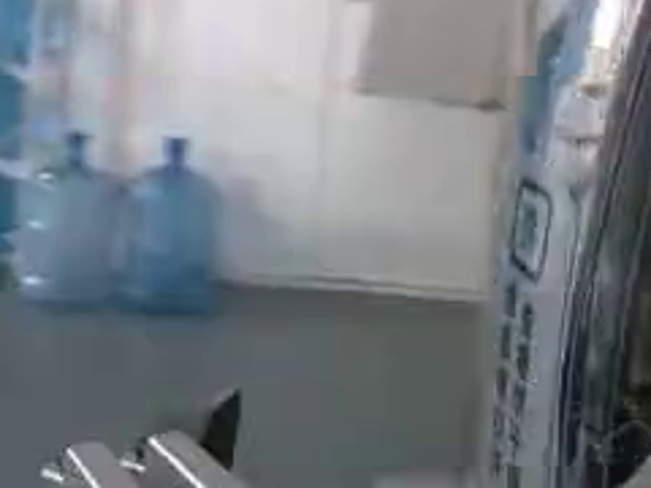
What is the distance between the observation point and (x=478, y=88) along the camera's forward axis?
49.89 inches

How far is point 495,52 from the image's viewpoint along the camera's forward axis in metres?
1.25

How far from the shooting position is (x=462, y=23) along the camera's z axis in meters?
1.23

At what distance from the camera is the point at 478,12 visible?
1228 millimetres
